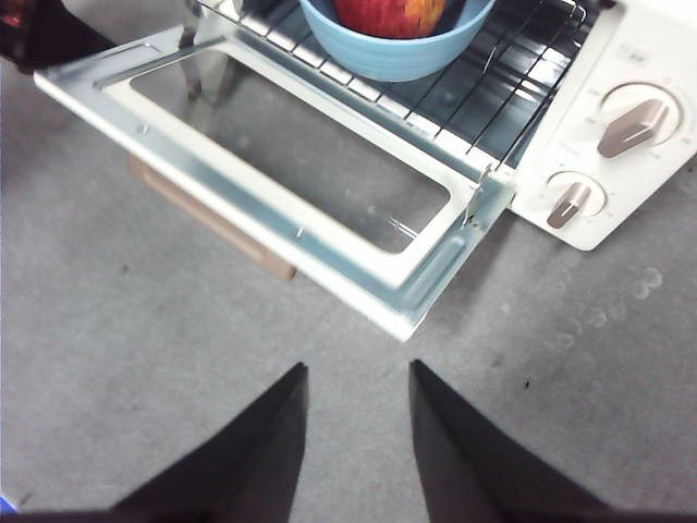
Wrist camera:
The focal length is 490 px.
**Question:** How far is the point at x=108, y=291 from where the picture was taken? Roughly is fine. Answer in a sentence.
**Answer:** Measured from the camera, the point at x=108, y=291 is 361 mm away.

**Question:** Let me know the depth of the blue bowl at x=391, y=55. Roughly is fine. Answer in a sentence.
**Answer:** From the lens, the blue bowl at x=391, y=55 is about 265 mm away.

**Question:** Report the depth difference of the point at x=384, y=333 with respect to the point at x=309, y=218. Roughly is fine. Answer in a sentence.
**Answer:** The point at x=384, y=333 is farther from the camera than the point at x=309, y=218 by 102 mm.

**Question:** how far is the point at x=341, y=50 from the blue bowl at x=391, y=55 in real life
Roughly is fine. Answer in a sentence.
**Answer:** Measured in 3D, the distance from the blue bowl at x=391, y=55 to the point at x=341, y=50 is 29 mm.

**Question:** depth of the point at x=342, y=409
Roughly is fine. Answer in a sentence.
**Answer:** From where the picture was taken, the point at x=342, y=409 is about 330 mm away.

**Question:** In three-dimensional space, how far apart are the point at x=309, y=218 and the point at x=601, y=128? Roughly is fine. Answer in a sentence.
**Answer:** The Euclidean distance from the point at x=309, y=218 to the point at x=601, y=128 measures 159 mm.

**Question:** Ranking the point at x=528, y=186 and the point at x=341, y=50 by distance from the camera, which comes out farther? Answer in a sentence.
**Answer:** Ranking the point at x=528, y=186 and the point at x=341, y=50 by depth, the farther comes out as the point at x=528, y=186.

